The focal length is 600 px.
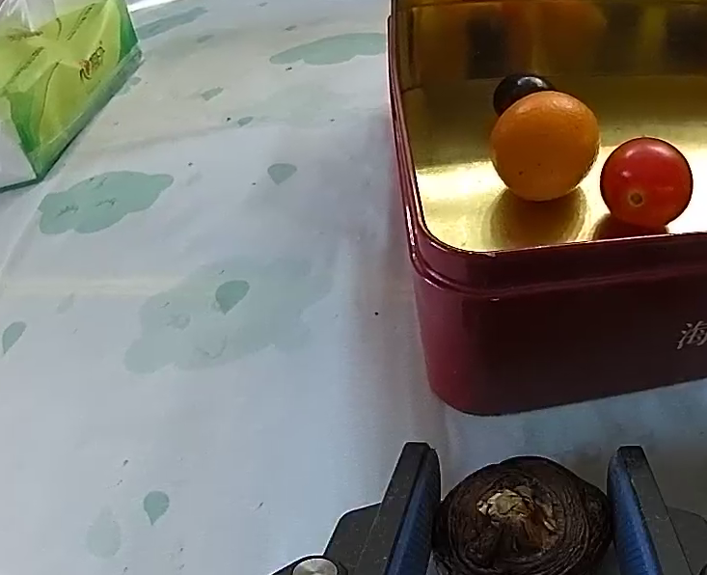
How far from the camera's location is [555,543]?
9.5 centimetres

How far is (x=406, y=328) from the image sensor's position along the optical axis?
0.540ft

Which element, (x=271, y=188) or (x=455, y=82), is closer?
(x=271, y=188)

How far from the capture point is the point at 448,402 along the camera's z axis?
0.144 meters

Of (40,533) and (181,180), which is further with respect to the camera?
(181,180)

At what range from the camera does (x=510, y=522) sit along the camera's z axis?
0.322ft

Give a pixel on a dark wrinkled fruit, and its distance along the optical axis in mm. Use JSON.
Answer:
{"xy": [521, 548], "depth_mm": 96}

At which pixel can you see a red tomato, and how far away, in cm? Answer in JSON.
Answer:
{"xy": [646, 181], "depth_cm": 16.2}

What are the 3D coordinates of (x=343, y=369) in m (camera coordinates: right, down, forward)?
(-0.003, 0.022, 0.158)

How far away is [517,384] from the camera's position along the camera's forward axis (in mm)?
131

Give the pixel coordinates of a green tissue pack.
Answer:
(27, 78)

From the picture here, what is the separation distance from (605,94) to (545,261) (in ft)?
0.581

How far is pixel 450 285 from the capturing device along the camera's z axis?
11.5cm

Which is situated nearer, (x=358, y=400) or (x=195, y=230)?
(x=358, y=400)

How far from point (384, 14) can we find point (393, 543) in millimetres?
335

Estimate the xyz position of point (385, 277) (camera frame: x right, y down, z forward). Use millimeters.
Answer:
(10, -3, 180)

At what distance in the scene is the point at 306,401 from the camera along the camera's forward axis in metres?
0.153

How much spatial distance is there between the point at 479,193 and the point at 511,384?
0.090m

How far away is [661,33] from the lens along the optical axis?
9.31 inches

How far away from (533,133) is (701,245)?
0.275 feet
